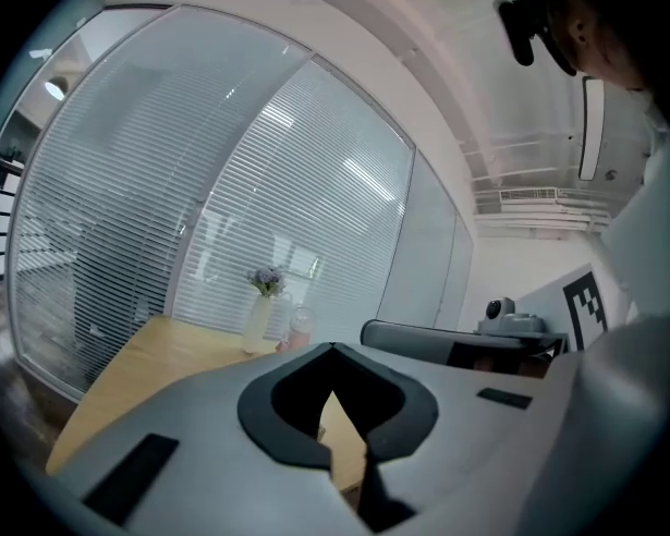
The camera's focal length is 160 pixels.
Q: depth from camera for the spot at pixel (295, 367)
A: Estimated at 7.6 cm.
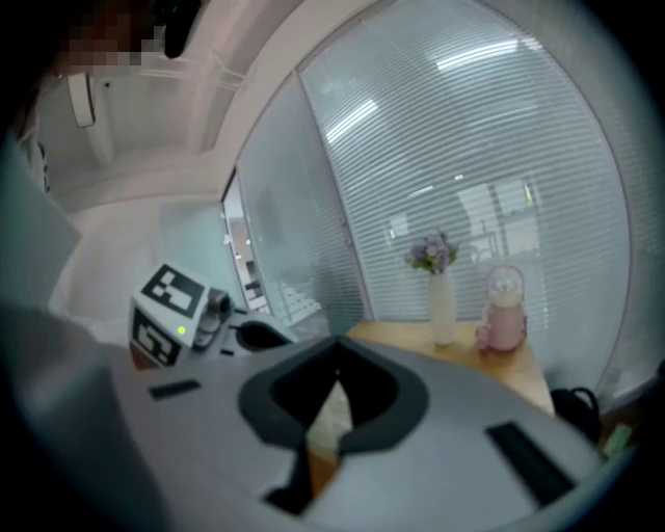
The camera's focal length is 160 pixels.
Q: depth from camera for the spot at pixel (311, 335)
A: Estimated at 100.4 cm.
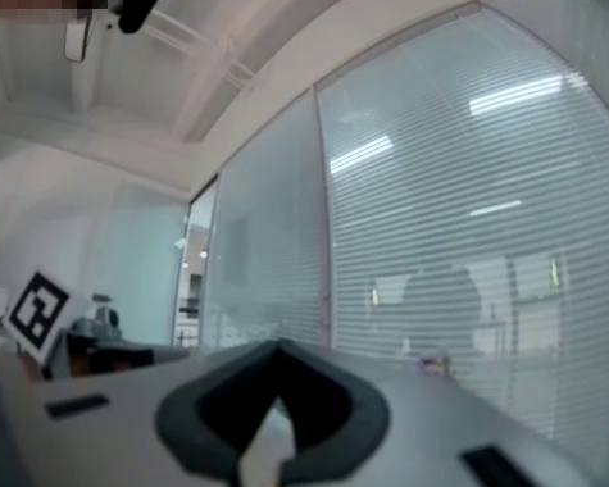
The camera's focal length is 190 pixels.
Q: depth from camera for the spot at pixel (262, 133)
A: Estimated at 123.3 cm.
